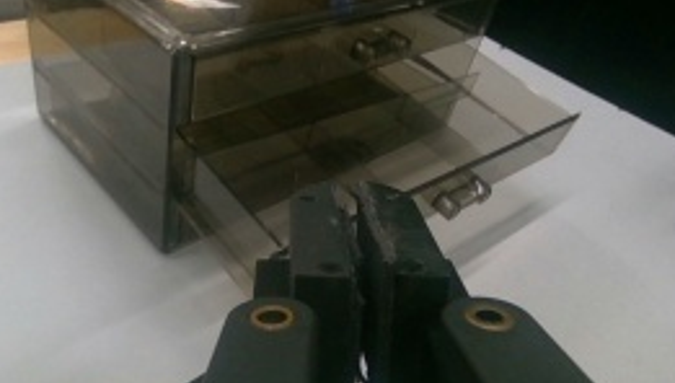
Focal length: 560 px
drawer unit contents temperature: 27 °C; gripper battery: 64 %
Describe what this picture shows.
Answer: A dark gripper is in front of a smoky, see-through plastic drawer unit on a pale surface, with one of its drawers pulled open.
The bottom drawer located at [389, 159]: how much farther than the spot at pixel [128, 213]?
Answer: about 77 mm
Along the viewing direction, how far away is the drawer box located at [259, 68]?
Answer: about 233 mm
How far into the scene is the spot at pixel [580, 71], counting from the camera?
Answer: about 1055 mm
how far away is the spot at pixel [236, 40] from the camera in this shot
Answer: about 217 mm
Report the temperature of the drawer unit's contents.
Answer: The drawer unit's contents are at 27 °C.
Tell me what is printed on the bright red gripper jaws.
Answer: The jaws are black, not red.
